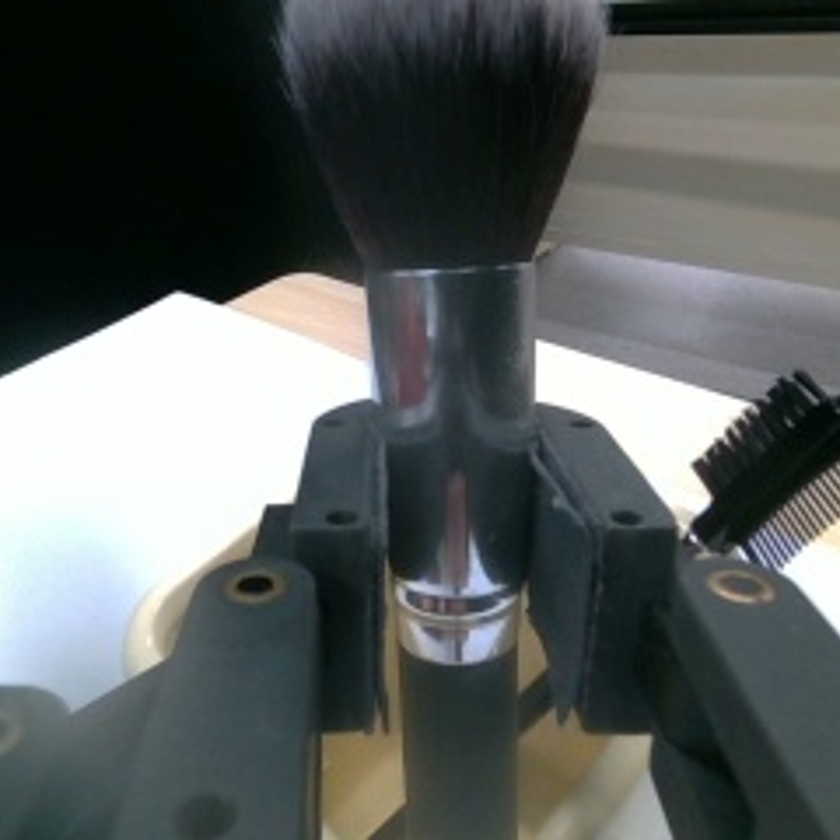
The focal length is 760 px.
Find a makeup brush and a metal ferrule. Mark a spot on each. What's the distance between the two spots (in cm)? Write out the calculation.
Makeup brush: pixel (439, 85), depth: about 7.2 cm
Metal ferrule: pixel (449, 316), depth: about 8.1 cm
Difference in the image plane: about 2.1 cm
Depth difference = 8.1 - 7.2 = 0.9 cm
Straight-line distance = sqrt(difference in the image plane^2 + depth difference^2) = sqrt(2.1^2 + 0.9^2) = 2.3 cm
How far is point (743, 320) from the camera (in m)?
1.443
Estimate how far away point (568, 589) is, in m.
0.081
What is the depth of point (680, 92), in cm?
124.5
